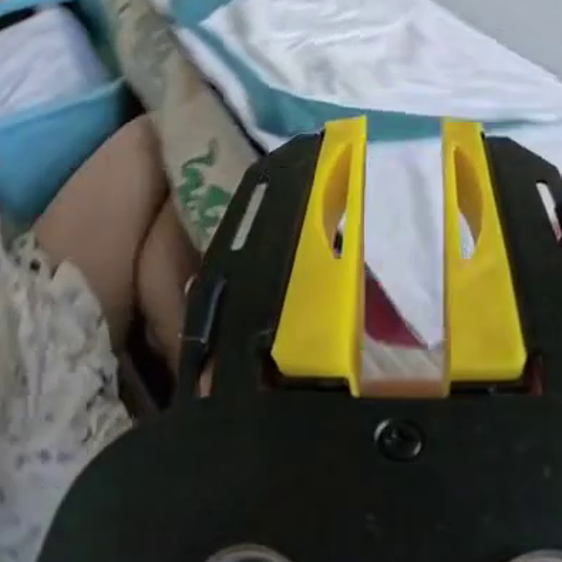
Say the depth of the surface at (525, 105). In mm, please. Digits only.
404
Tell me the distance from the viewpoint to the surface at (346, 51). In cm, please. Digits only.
44.6
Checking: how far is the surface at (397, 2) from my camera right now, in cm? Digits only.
54.6
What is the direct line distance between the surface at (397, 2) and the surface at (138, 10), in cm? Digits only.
45.8
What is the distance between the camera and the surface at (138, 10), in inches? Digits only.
22.6
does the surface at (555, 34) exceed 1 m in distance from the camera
No
